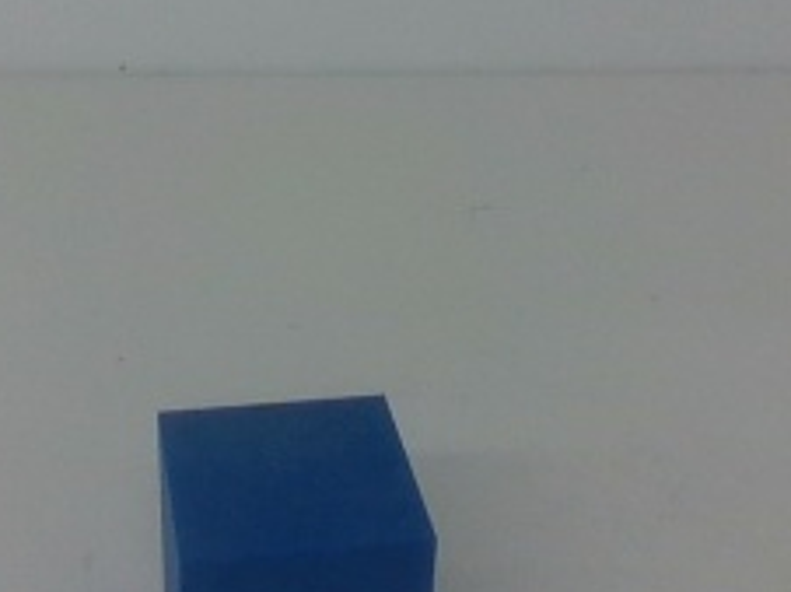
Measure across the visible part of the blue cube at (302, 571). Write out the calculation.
True size ≈ 5.3 cm
Edge pixels: (165, 582), (434, 562)
Size in pixels = √((434 - 165)² + (582 - 562)²) = 270 px
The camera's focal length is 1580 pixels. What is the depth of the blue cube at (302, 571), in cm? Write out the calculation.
Distance from the camera = focal length · true size / size in pixels = 1580 · 5.3 / 270 = 31.0 cm
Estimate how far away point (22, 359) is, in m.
0.46
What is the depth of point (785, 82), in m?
0.64
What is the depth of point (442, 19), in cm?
63.1
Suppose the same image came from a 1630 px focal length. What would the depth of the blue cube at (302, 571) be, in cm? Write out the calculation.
Distance from the camera = focal length · true size / size in pixels = 1630 · 5.3 / 270 = 32.0 cm
